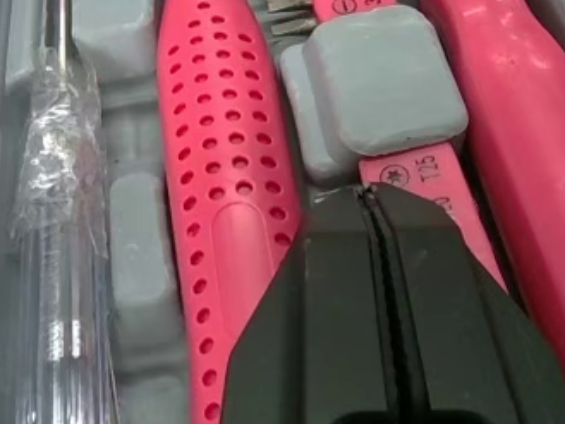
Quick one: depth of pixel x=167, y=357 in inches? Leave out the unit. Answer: 4.4
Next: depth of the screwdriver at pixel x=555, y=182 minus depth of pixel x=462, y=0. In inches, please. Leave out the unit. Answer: -0.9
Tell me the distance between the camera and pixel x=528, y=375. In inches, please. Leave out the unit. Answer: 2.4
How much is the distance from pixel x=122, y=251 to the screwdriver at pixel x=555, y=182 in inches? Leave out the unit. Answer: 2.8
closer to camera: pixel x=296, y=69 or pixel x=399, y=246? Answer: pixel x=399, y=246
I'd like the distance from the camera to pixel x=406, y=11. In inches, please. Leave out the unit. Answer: 4.9
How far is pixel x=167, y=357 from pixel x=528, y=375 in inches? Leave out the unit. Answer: 2.5
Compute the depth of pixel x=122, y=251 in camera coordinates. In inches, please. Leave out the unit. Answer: 4.5
